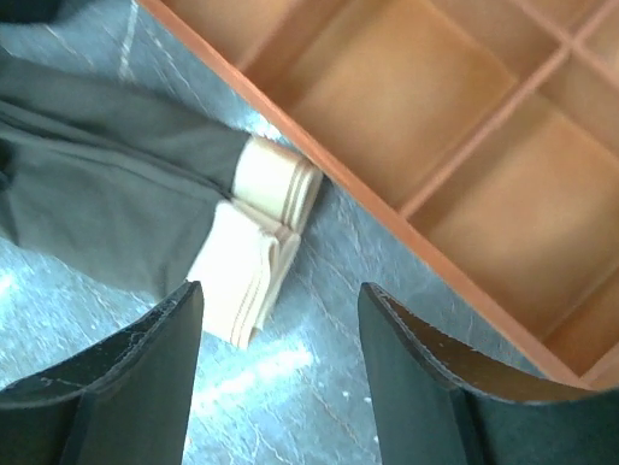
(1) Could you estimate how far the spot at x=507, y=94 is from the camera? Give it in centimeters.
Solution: The spot at x=507, y=94 sits about 21 cm away.
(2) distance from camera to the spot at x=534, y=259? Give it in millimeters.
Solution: The depth is 211 mm.
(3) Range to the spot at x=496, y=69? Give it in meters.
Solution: That's 0.21 m.
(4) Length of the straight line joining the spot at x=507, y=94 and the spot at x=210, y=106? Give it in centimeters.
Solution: ~14 cm
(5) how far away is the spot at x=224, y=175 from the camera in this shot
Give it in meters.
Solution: 0.22 m from the camera.
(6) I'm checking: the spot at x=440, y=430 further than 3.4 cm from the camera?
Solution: yep
